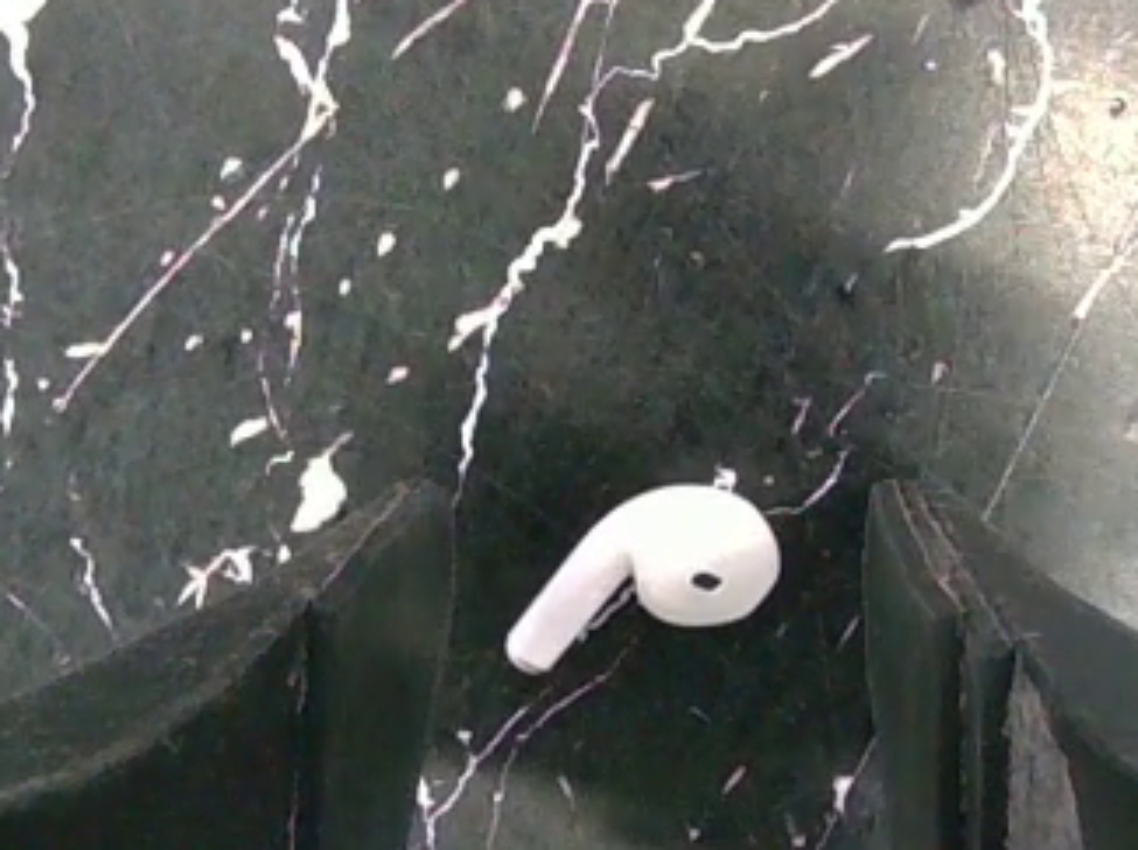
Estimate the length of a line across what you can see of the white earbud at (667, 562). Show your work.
True span ≈ 2.8 cm
Edge pixels: (534, 598), (771, 536)
Apparent span = √((771 − 534)² + (598 − 536)²) = 245 px
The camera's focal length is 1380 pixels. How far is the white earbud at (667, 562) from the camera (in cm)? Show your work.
Distance from the camera = focal length × true span ÷ apparent span = 1380 × 2.8 ÷ 245 = 15.8 cm
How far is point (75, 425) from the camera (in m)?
0.162
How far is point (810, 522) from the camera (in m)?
0.154
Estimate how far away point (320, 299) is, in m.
0.156
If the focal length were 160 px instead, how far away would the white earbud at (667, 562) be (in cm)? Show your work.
Distance from the camera = focal length × true span ÷ apparent span = 160 × 2.8 ÷ 245 = 1.8 cm
